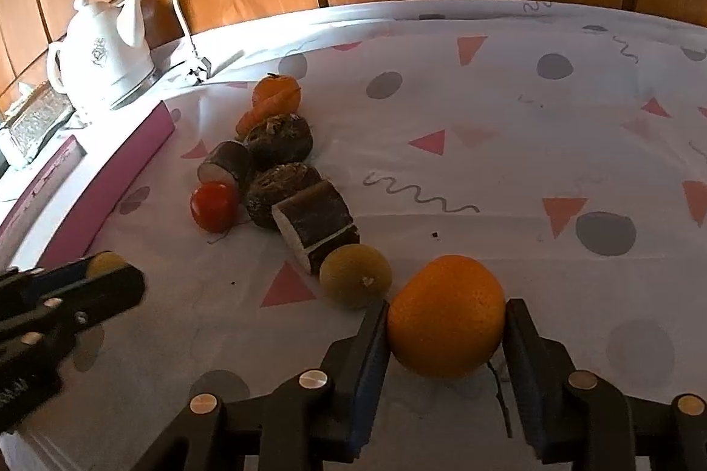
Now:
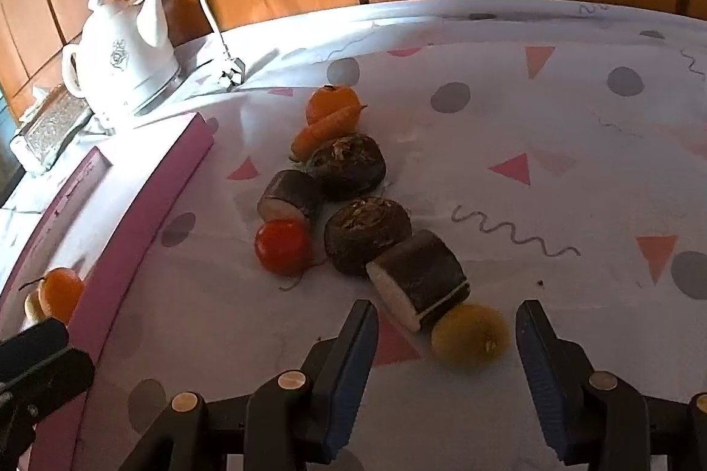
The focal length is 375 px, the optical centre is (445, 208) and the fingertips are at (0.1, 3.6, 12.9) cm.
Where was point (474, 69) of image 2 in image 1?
[408, 59]
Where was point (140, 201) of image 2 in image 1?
[100, 177]
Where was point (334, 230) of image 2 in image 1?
[253, 188]
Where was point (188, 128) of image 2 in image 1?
[151, 114]
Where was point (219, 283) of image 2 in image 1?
[160, 241]
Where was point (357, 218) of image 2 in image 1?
[273, 177]
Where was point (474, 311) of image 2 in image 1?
[356, 249]
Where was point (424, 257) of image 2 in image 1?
[314, 199]
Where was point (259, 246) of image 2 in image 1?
[193, 205]
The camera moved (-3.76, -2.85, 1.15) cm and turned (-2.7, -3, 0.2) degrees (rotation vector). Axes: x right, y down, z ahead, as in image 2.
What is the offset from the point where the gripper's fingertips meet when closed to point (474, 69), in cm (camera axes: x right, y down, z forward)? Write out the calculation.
Match in image 1: (408, 59)
Lens distortion: too large to triangulate
Depth by eye ≈ 27.3 cm
Right of the camera ≈ 2.2 cm
Down from the camera ≈ -10.7 cm
Offset = (right, down, depth) − fingertips = (2.2, -10.7, 27.3) − (0.1, 3.6, 12.9) = (2.1, -14.3, 14.4) cm
Between the fingers? no
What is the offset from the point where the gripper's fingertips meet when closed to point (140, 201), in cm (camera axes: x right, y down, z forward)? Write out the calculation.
Match in image 1: (100, 177)
Lens distortion: too large to triangulate
Depth by eye ≈ 18.4 cm
Right of the camera ≈ -20.0 cm
Down from the camera ≈ -0.4 cm
Offset = (right, down, depth) − fingertips = (-20.0, -0.4, 18.4) − (0.1, 3.6, 12.9) = (-20.1, -4.0, 5.5) cm
Between the fingers? no
